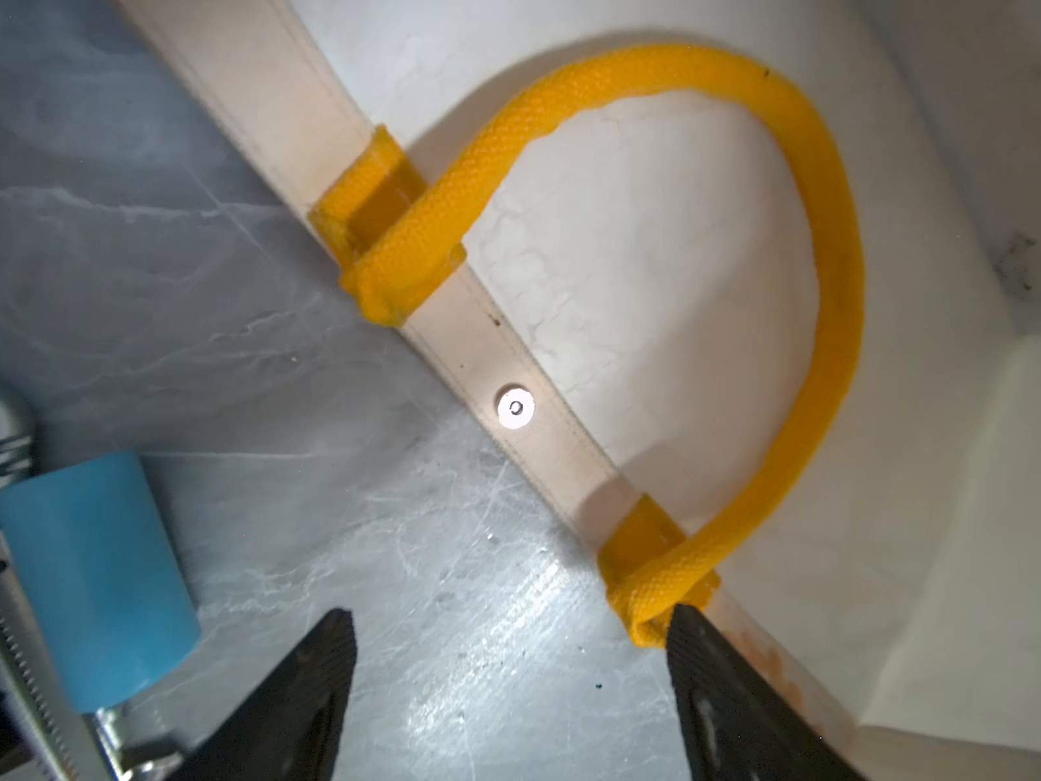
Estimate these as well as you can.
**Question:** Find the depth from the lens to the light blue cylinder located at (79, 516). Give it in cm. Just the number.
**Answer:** 11.1

